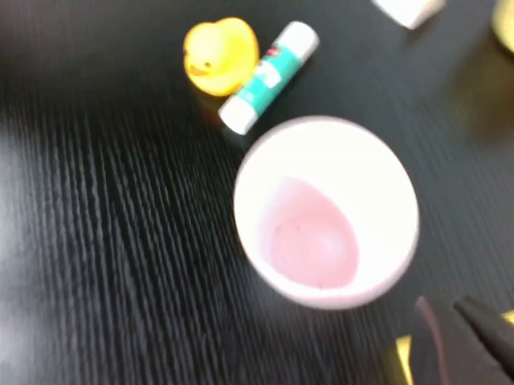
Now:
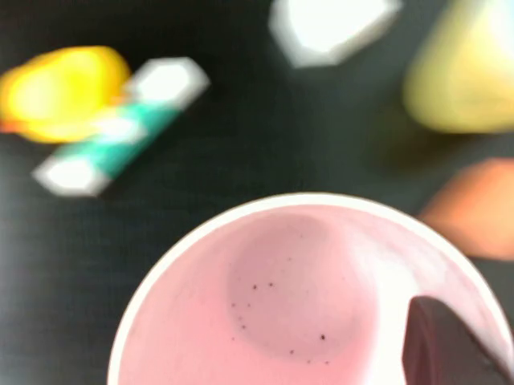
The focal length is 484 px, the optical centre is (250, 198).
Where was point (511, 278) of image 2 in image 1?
out of view
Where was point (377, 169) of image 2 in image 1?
out of view
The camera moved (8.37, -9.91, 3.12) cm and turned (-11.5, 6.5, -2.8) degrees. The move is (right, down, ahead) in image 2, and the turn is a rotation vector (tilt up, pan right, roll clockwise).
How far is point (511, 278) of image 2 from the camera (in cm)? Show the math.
Same point in image 1: out of view, so can't triangulate
Depth by eye ≈ 32.1 cm
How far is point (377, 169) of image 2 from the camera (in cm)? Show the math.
Same point in image 1: out of view, so can't triangulate
Depth by eye ≈ 31.4 cm
